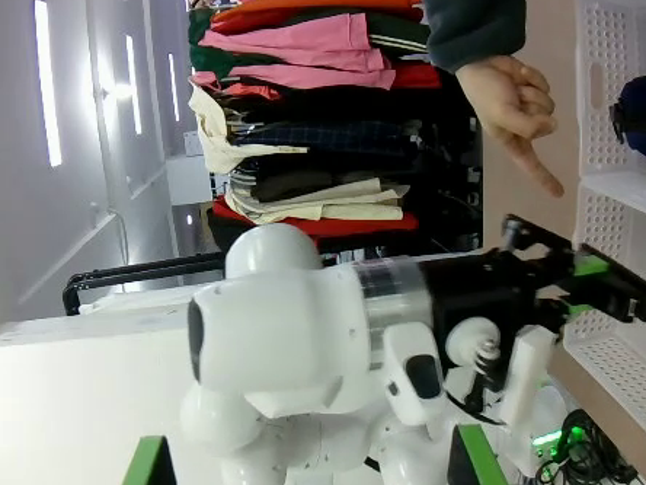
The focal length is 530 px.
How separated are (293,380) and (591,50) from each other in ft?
1.481

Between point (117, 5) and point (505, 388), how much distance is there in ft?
15.014

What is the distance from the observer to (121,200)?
384.8 cm

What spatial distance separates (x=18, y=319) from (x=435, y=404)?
234.3 cm

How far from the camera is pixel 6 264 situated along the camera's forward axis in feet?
6.927

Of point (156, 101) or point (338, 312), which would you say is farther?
point (156, 101)

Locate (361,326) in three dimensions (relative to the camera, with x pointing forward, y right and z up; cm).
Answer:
(36.6, 2.7, -5.9)

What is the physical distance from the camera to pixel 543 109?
16.90 inches

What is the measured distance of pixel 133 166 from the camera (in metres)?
4.185

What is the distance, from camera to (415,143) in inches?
74.86

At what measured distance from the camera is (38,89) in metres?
2.546

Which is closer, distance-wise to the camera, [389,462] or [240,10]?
[389,462]

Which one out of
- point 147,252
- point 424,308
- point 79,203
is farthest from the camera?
point 147,252

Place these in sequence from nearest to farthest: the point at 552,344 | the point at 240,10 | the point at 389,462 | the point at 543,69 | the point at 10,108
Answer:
1. the point at 552,344
2. the point at 543,69
3. the point at 389,462
4. the point at 240,10
5. the point at 10,108

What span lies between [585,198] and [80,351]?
1.788 meters

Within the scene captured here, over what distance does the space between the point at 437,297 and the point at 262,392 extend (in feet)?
0.494

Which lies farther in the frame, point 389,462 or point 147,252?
point 147,252

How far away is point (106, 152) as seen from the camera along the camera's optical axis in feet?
11.761

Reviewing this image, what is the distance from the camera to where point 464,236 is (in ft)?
8.316

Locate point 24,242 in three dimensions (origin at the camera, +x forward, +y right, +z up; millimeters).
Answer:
(2293, -1454, 26)

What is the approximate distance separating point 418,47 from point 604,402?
1418mm

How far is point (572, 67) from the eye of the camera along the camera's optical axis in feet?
2.025

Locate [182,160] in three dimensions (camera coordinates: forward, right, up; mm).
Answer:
(5016, -1366, 813)
